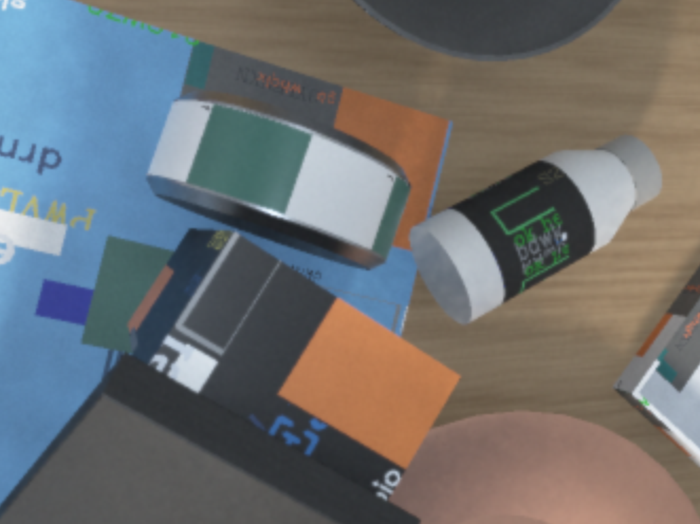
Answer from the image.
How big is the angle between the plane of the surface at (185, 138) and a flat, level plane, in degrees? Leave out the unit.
59
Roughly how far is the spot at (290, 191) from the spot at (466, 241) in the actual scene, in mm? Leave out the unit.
89
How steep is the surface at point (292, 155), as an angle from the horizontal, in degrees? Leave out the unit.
10
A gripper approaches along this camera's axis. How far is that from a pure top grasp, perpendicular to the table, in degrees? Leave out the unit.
16
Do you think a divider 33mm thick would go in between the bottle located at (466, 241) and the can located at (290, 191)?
no
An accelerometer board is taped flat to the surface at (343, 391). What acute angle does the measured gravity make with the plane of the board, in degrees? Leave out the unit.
90
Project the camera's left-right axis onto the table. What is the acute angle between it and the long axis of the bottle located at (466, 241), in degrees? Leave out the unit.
26
